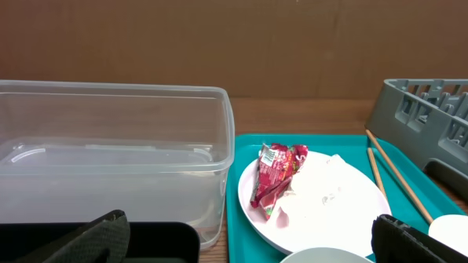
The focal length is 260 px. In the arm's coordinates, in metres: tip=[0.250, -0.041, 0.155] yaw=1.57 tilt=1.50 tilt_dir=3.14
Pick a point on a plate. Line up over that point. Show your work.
Plate: at (362, 203)
Going straight down, the gripper lands: below the picture
Offset right in the picture ≈ 0.160 m
Offset up in the picture ≈ 0.175 m
Picture right, in the arm's axes = (cos(yaw), sin(yaw)) = (cos(1.57), sin(1.57)) = (0.001, 1.000)
Picture up, in the arm's axes = (-sin(yaw), cos(yaw)) = (-1.000, 0.001)
Move = offset right × picture right + offset up × picture up = 0.160 × (0.001, 1.000) + 0.175 × (-1.000, 0.001) = (-0.175, 0.160) m
New position = tip + move = (0.250, -0.041) + (-0.175, 0.160) = (0.075, 0.119) m
Distance to move = √((-0.175)² + 0.160²) = 0.237 m
Lined up already (within 0.02 m)? 0.237 ≥ 0.02, so no
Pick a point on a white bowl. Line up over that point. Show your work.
White bowl: at (319, 260)
Going straight down, the gripper lands: below the picture
Offset right in the picture ≈ 0.071 m
Offset up in the picture ≈ 0.067 m
Picture right, in the arm's axes = (cos(yaw), sin(yaw)) = (cos(1.57), sin(1.57)) = (0.001, 1.000)
Picture up, in the arm's axes = (-sin(yaw), cos(yaw)) = (-1.000, 0.001)
Move = offset right × picture right + offset up × picture up = 0.071 × (0.001, 1.000) + 0.067 × (-1.000, 0.001) = (-0.067, 0.071) m
New position = tip + move = (0.250, -0.041) + (-0.067, 0.071) = (0.183, 0.030) m
Distance to move = √((-0.067)² + 0.071²) = 0.098 m
Lined up already (within 0.02 m)? 0.098 ≥ 0.02, so no
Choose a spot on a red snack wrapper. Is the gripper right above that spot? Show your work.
Red snack wrapper: at (281, 159)
Going straight down, the gripper lands: below the picture
Offset right in the picture ≈ 0.054 m
Offset up in the picture ≈ 0.224 m
Picture right, in the arm's axes = (cos(yaw), sin(yaw)) = (cos(1.57), sin(1.57)) = (0.001, 1.000)
Picture up, in the arm's axes = (-sin(yaw), cos(yaw)) = (-1.000, 0.001)
Move = offset right × picture right + offset up × picture up = 0.054 × (0.001, 1.000) + 0.224 × (-1.000, 0.001) = (-0.224, 0.054) m
New position = tip + move = (0.250, -0.041) + (-0.224, 0.054) = (0.026, 0.013) m
Distance to move = √((-0.224)² + 0.054²) = 0.230 m
Lined up (within 0.02 m)? 0.230 ≥ 0.02, so no
